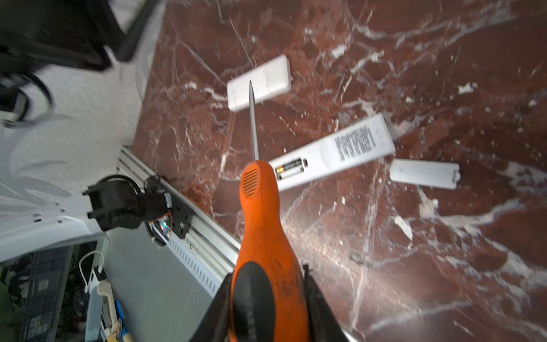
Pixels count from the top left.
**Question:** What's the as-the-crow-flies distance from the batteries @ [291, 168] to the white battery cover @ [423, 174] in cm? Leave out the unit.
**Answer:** 16.2

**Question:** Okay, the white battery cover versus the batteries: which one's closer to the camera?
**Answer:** white battery cover

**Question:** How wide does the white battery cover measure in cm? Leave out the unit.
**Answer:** 2.7

